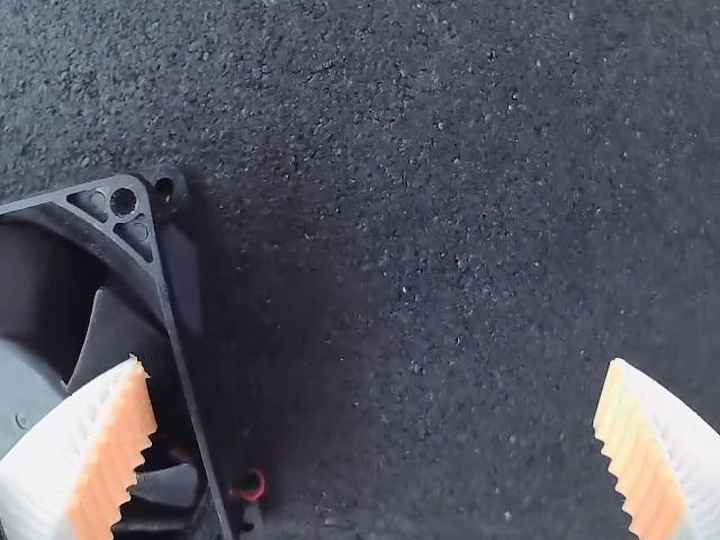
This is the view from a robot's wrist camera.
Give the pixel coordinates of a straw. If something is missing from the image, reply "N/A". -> N/A
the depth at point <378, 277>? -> Somewhere near 5.2 inches.
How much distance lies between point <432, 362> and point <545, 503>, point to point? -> Somewhere around 2.1 inches.
